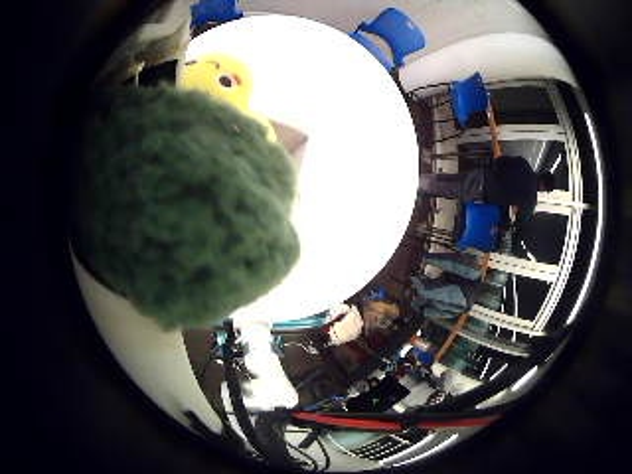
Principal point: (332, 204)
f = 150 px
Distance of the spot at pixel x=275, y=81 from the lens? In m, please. Maybe 0.310 metres.
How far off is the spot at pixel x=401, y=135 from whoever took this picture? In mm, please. It's about 551 millimetres away.
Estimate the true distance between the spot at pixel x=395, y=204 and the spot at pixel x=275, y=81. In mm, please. Straight line: 578 millimetres.
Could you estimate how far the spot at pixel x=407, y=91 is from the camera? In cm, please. Somewhere near 158.3 centimetres.
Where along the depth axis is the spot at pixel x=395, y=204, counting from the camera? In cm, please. Its depth is about 55.9 centimetres.
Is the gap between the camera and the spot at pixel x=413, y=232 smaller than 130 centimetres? No.
